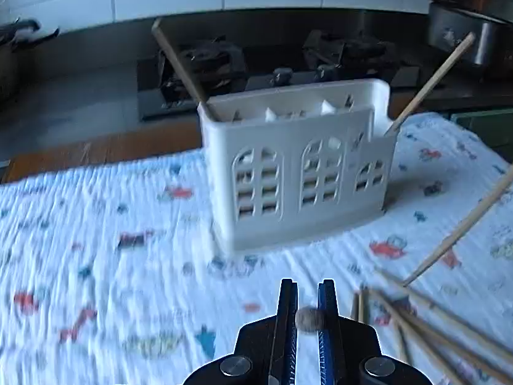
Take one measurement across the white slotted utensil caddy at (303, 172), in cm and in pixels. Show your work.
Physical size ≈ 15.7 cm
Opposite edges: (292, 86), (313, 239)
Size in the image = sqrt((313 - 292)^2 + (239 - 86)^2) = 154 px
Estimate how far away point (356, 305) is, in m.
0.324
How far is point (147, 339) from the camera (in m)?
0.281
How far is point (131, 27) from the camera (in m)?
0.922
